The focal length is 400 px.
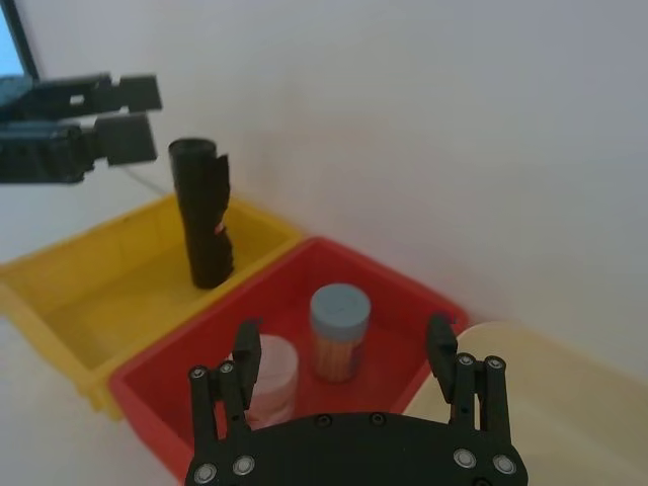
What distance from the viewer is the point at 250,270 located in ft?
1.31

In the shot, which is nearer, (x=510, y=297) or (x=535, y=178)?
(x=535, y=178)

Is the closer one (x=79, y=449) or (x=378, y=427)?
(x=378, y=427)

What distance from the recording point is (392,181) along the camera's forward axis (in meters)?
0.36

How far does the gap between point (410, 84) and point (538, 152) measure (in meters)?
0.11

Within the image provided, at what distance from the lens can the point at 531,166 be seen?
0.28 meters

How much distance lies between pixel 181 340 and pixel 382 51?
0.931ft

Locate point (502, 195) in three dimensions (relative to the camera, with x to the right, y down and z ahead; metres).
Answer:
(0.134, -0.036, 0.300)

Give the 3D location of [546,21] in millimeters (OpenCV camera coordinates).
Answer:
(131, -132, 234)

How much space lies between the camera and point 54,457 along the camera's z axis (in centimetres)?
30.7

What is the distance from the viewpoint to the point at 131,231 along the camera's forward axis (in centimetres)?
44.4

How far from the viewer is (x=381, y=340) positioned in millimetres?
411

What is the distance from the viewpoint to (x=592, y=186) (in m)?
0.26

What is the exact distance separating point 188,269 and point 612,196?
16.23 inches

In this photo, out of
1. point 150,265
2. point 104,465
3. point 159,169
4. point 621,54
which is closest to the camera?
point 621,54

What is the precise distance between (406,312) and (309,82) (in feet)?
0.78

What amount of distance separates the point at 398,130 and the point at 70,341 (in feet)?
1.22

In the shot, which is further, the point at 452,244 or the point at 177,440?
the point at 452,244

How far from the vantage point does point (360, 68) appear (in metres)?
0.33

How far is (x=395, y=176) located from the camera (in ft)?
1.16

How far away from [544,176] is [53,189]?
663 millimetres

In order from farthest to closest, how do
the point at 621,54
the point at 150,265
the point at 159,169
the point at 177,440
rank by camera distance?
the point at 159,169 > the point at 150,265 > the point at 177,440 > the point at 621,54

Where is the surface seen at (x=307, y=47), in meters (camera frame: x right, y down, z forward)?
(-0.017, -0.174, 0.351)
